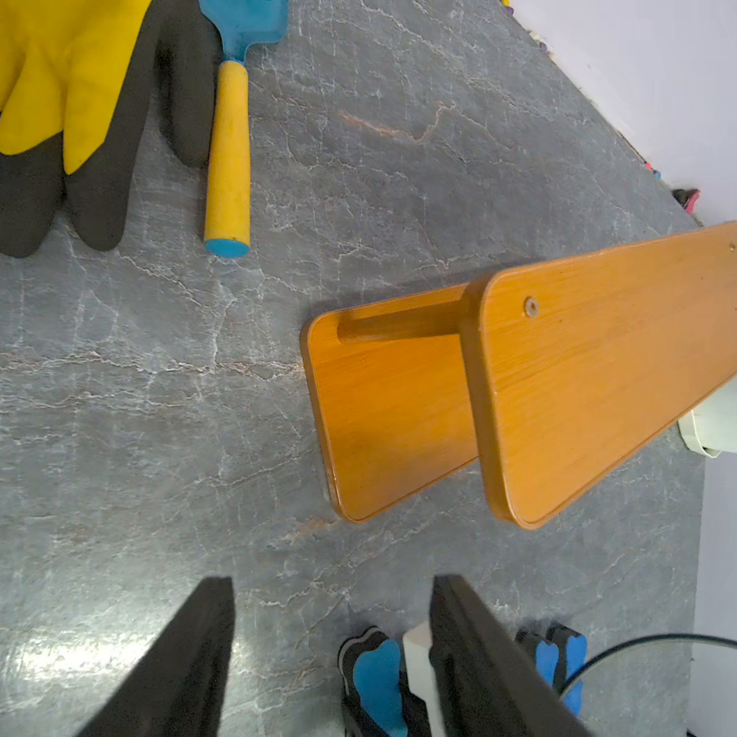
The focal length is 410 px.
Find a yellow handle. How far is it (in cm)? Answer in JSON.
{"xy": [228, 188], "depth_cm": 22.6}
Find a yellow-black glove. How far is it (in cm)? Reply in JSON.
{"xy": [19, 75], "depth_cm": 17.9}
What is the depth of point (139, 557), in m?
0.219
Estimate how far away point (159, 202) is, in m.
0.229
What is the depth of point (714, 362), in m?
0.257
